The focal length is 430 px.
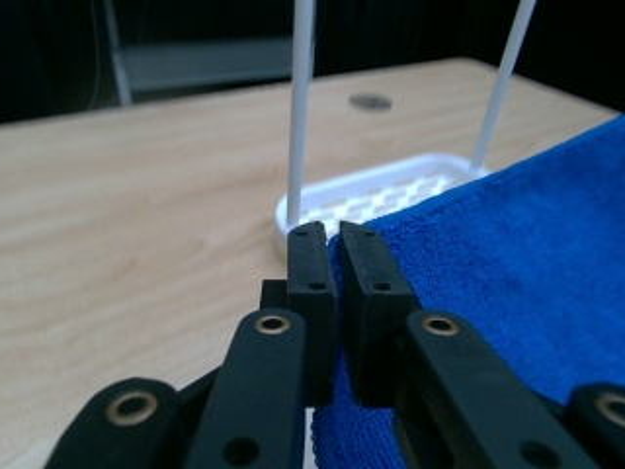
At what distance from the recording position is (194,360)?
0.202 m

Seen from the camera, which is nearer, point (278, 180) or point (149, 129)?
point (278, 180)

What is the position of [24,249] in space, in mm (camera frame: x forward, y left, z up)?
(252, 179, -9)

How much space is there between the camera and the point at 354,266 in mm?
87

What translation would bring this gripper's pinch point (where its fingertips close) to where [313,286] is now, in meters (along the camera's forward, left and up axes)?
(-0.029, 0.004, -0.008)

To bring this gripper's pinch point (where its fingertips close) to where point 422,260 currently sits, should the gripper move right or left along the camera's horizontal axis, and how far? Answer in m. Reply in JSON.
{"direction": "right", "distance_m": 0.034}

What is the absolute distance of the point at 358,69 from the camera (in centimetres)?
238.7

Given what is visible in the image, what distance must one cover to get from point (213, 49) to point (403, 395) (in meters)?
1.725

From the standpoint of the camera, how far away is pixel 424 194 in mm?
314

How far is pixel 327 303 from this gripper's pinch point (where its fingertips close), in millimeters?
34

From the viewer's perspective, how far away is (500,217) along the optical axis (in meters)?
0.172

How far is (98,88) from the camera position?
1.733m

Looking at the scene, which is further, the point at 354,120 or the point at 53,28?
the point at 53,28

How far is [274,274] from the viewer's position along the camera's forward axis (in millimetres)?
253

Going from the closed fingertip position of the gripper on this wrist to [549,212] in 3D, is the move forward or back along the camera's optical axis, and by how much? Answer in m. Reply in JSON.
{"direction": "forward", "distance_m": 0.071}

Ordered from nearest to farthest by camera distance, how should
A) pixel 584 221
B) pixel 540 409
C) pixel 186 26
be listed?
pixel 540 409 → pixel 584 221 → pixel 186 26

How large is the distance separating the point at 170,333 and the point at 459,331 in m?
0.176

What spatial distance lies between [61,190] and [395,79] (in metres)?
0.423

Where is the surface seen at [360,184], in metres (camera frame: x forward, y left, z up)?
(0.299, -0.033, 0.035)

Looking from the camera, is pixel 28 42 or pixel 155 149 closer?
pixel 155 149

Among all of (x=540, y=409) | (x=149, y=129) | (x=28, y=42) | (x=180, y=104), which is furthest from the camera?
(x=28, y=42)

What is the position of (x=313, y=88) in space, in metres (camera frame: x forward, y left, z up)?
(0.506, 0.000, 0.173)

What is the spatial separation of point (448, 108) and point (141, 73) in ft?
4.455

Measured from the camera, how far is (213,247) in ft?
0.879

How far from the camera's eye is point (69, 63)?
1.630 m

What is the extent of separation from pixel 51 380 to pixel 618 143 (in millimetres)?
279

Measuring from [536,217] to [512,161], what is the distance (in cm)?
23.9
